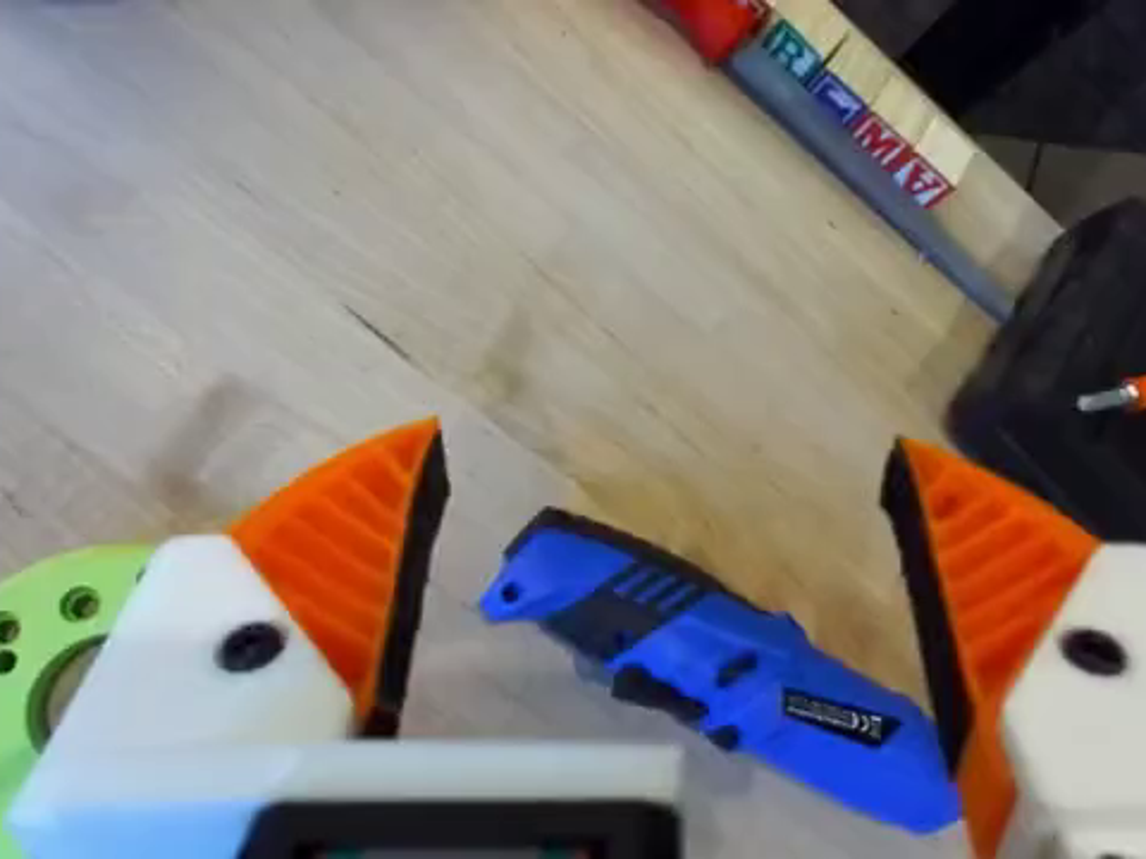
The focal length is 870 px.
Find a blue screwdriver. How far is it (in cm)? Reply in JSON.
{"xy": [710, 669], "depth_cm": 30.2}
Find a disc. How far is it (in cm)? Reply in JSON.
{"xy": [8, 681], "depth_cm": 23.6}
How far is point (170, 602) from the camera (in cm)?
13.0
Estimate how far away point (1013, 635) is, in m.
0.134
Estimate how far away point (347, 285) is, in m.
0.326
